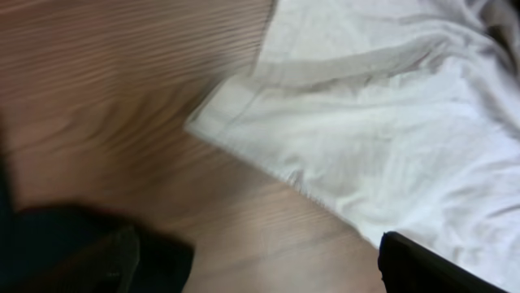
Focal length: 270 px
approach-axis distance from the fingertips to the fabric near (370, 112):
19.2 centimetres
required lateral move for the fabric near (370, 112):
Right
